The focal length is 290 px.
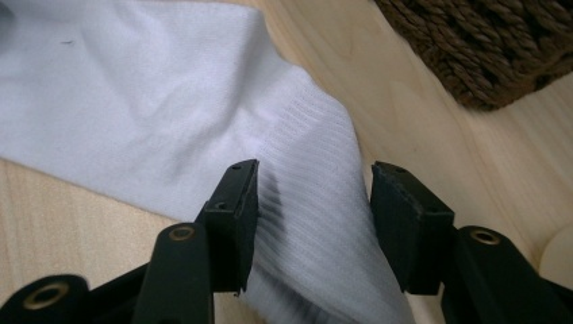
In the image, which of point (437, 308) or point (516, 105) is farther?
point (516, 105)

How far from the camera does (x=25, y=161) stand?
116mm

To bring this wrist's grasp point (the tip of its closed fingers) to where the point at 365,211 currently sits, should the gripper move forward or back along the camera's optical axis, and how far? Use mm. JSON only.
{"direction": "back", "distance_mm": 22}

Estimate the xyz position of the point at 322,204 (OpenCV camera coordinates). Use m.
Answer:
(0.011, 0.013, 0.090)

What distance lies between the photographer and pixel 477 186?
4.62 inches

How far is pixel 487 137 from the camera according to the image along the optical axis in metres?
0.13

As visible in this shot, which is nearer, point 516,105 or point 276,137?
point 276,137

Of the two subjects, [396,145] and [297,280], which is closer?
[297,280]

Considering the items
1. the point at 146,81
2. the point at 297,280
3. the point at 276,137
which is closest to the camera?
the point at 297,280

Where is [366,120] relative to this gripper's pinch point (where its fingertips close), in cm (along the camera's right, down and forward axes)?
(2.6, -2.4, 1.5)

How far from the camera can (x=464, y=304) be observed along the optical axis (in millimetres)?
57

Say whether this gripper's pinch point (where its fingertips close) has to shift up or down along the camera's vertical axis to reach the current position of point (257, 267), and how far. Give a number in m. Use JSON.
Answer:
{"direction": "down", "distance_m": 0.026}

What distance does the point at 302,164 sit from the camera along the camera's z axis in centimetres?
9.9

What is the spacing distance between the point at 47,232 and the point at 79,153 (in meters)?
0.03

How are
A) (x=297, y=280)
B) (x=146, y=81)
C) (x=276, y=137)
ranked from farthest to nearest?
(x=146, y=81) > (x=276, y=137) > (x=297, y=280)

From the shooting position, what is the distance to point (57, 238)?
0.11 m

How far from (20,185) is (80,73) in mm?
53

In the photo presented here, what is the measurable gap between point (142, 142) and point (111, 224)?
0.03 m

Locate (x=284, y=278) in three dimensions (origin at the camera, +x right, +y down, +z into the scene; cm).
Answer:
(-0.1, 3.4, 8.4)

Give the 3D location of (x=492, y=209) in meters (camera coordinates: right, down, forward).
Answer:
(0.081, 0.019, 0.114)

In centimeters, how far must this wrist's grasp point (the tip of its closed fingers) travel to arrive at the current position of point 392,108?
5.2

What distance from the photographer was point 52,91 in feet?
0.42

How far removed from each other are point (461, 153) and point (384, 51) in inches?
2.33

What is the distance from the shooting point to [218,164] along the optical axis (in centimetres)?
10.8

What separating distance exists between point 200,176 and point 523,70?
4.80 inches

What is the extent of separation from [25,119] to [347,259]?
0.14 metres

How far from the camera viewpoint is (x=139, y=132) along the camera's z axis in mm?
121
